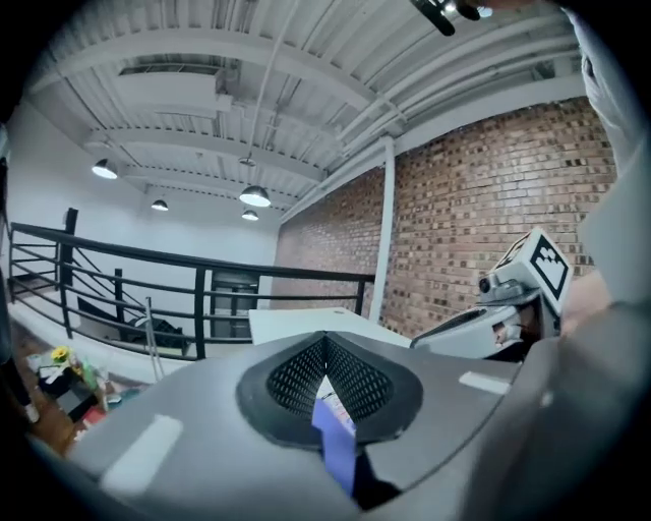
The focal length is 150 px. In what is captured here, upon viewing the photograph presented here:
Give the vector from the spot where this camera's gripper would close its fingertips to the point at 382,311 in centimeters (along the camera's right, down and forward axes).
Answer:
(57.1, 50.5, 136.2)

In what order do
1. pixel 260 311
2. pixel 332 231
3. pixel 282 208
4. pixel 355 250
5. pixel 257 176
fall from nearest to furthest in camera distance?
pixel 260 311
pixel 355 250
pixel 332 231
pixel 257 176
pixel 282 208

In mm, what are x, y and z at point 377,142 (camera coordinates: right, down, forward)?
(611, -1362, 1531)

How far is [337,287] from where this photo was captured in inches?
88.74

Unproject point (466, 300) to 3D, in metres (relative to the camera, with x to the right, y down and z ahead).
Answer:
(0.987, 0.306, 0.843)

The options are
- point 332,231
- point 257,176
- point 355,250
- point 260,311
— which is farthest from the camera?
point 257,176

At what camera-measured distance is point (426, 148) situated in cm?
117.8

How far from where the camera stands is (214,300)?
191.28 inches

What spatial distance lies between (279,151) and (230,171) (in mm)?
1688

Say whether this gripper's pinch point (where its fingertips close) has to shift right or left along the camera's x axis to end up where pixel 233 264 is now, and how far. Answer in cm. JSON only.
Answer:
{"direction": "left", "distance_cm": 64.1}

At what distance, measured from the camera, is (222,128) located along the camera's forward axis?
1.770 metres

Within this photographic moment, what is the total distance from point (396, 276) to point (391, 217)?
1.875 ft

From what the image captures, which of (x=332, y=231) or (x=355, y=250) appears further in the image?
(x=332, y=231)

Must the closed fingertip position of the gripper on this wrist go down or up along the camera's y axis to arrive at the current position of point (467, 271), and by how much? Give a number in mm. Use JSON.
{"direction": "down", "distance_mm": 45}

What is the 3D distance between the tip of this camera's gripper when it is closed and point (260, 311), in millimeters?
759

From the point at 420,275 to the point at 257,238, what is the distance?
18.149ft

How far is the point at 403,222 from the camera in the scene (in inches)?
55.41

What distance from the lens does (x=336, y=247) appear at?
2379mm

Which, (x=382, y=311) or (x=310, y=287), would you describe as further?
(x=310, y=287)

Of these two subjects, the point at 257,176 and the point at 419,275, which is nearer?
the point at 419,275

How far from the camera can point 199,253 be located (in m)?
4.419

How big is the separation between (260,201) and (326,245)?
1325mm

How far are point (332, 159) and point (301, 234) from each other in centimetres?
189.4

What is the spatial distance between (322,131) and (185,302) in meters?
5.880

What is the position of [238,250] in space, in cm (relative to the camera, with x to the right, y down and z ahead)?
(-318.0, -23.8, 513.1)

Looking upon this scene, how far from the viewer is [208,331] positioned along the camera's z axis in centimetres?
428.9

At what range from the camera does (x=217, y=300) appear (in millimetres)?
5038
